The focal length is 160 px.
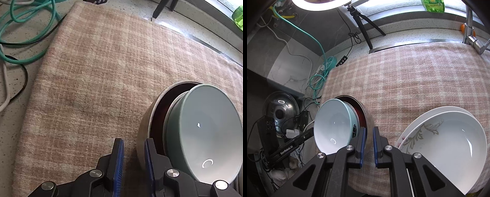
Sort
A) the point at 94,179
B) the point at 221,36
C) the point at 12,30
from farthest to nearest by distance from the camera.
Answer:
the point at 221,36, the point at 12,30, the point at 94,179

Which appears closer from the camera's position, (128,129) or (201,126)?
(201,126)

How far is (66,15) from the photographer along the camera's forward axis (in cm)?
23.6

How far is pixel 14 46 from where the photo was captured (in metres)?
0.224

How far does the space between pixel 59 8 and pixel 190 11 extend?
1.257 ft

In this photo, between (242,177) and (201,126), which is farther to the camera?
(242,177)

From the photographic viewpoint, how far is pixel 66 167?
0.162 meters

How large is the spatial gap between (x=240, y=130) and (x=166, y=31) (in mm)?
252

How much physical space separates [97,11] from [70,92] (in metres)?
0.176

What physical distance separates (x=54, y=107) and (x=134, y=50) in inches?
6.14

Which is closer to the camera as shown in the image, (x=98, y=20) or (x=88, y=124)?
(x=88, y=124)

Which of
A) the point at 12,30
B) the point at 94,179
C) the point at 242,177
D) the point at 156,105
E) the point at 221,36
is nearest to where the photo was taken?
the point at 94,179

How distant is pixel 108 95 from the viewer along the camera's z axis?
8.26 inches

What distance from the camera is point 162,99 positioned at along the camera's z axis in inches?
5.70

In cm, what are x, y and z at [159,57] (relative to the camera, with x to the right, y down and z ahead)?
(6.5, -7.2, 26.7)

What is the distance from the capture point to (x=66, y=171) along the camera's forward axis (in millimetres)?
160

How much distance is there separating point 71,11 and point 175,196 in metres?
0.295

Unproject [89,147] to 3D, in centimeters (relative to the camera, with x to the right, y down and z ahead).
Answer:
(-3.9, 5.8, 17.9)

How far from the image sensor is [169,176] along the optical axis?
0.233ft

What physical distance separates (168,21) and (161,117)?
35.0 centimetres

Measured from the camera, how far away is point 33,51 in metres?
0.234

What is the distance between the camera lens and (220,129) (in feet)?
0.469

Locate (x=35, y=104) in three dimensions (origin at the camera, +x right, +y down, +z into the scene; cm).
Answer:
(-10.5, 0.7, 17.2)
